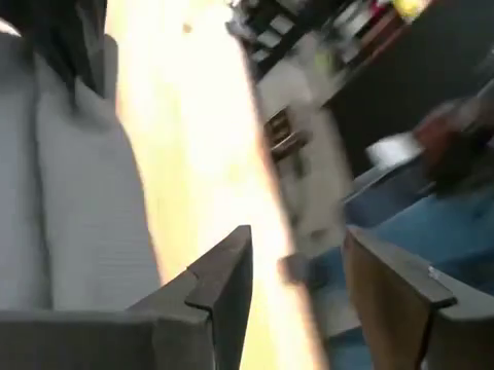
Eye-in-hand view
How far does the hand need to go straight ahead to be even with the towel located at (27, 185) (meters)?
0.107 m
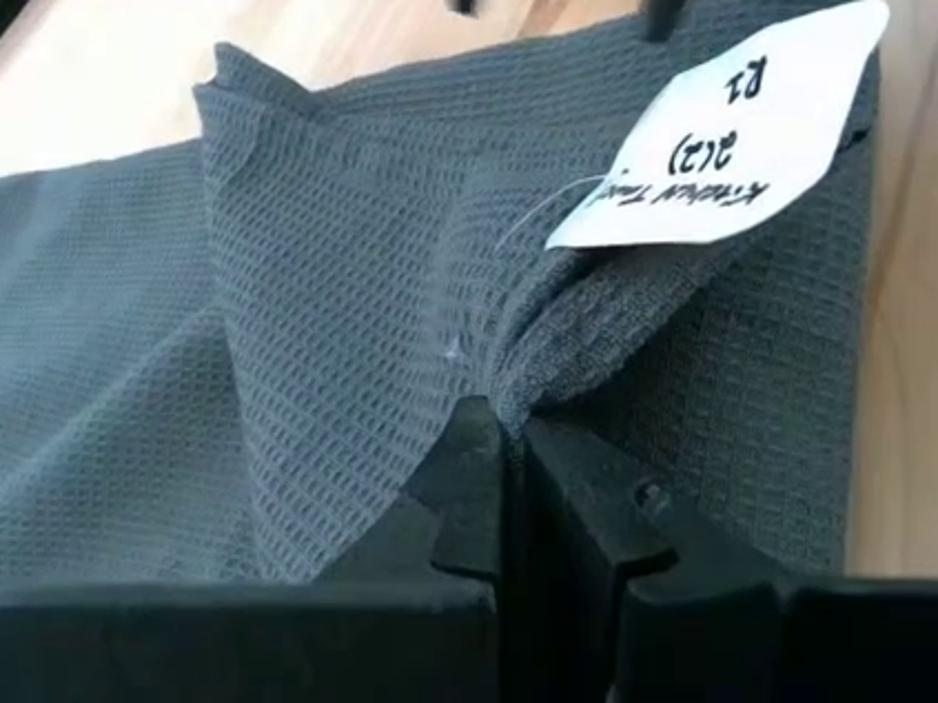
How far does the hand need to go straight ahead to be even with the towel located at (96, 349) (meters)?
0.138 m
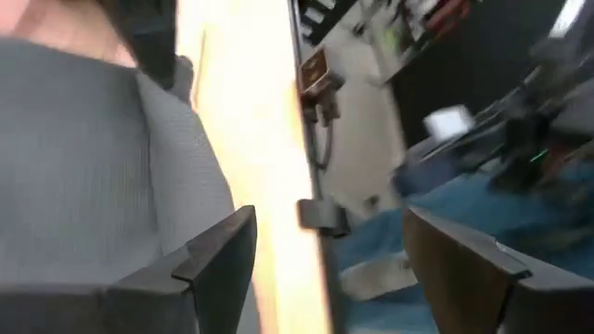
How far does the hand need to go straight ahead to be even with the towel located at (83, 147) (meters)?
0.093 m
